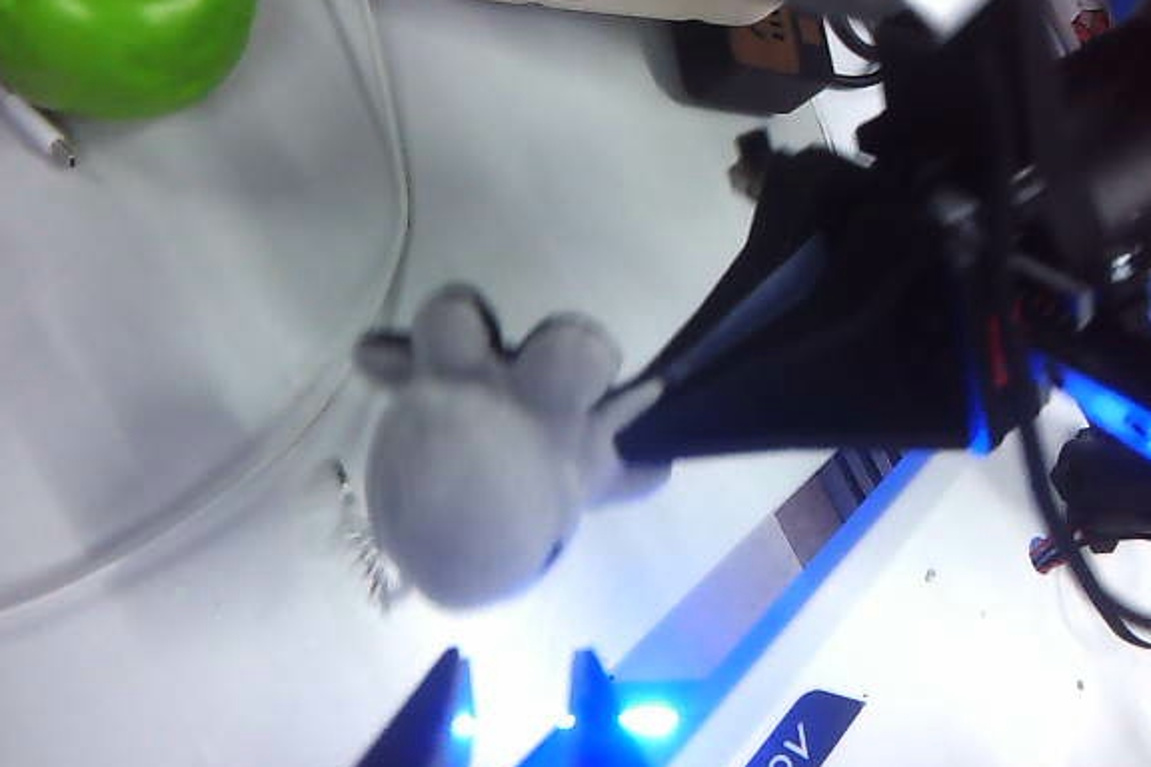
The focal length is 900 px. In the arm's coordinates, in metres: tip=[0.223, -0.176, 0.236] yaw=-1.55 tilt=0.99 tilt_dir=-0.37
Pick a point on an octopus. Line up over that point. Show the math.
Octopus: pixel (476, 470)
Spot straight below the gripper: (200, 659)
Offset right in the picture ≈ 0.030 m
Offset up in the picture ≈ 0.038 m
Picture right, in the arm's axes = (cos(yaw), sin(yaw)) = (cos(-1.55), sin(-1.55)) = (0.021, -1.000)
Picture up, in the arm's axes = (-sin(yaw), cos(yaw)) = (1.000, 0.021)
Move = offset right · picture right + offset up · picture up = 0.030 · (0.021, -1.000) + 0.038 · (1.000, 0.021) = (0.039, -0.029) m
Goal = tip + move = (0.223, -0.176) + (0.039, -0.029) = (0.262, -0.205) m
Distance to move = √(0.039² + (-0.029)²) = 0.049 m
Lined up to begin with (within 0.02 m)? 0.049 ≥ 0.02, so no
